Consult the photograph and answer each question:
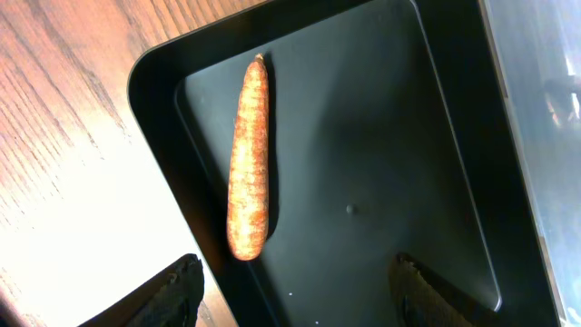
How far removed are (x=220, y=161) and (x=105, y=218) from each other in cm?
9.2

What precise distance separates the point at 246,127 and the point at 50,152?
0.138 meters

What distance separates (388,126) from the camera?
200 millimetres

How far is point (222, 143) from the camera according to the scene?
0.653ft

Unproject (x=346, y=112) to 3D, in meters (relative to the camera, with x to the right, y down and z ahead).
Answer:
(0.036, -0.035, 0.198)

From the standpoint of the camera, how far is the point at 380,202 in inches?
8.25

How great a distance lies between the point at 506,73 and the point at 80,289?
0.337 metres

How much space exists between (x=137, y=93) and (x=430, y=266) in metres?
0.228

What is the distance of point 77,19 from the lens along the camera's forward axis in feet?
0.604

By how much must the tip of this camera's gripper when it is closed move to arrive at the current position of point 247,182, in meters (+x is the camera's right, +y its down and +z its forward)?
(-0.027, -0.023, 0.086)

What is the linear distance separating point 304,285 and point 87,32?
226 millimetres

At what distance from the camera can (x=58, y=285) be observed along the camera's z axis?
0.702ft

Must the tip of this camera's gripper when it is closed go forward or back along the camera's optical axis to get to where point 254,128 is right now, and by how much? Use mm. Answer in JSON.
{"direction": "forward", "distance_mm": 85}

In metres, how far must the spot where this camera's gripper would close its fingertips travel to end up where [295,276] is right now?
0.132

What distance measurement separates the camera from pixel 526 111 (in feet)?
0.654

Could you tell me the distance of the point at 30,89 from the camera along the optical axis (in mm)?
190

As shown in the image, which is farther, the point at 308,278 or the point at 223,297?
the point at 308,278

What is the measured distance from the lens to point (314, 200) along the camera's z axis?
20.8cm

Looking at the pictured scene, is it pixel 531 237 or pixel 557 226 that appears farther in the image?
pixel 557 226

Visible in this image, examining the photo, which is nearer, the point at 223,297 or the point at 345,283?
the point at 223,297

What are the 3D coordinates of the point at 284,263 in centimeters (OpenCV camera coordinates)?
(-0.6, 7.3, 21.6)

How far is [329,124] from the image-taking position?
19.9 centimetres

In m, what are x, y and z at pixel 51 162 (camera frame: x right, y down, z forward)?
(-0.165, -0.001, 0.199)

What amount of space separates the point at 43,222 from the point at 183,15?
0.568ft

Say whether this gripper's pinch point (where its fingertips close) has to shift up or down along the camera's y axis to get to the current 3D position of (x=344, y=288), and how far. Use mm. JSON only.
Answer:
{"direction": "down", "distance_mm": 59}
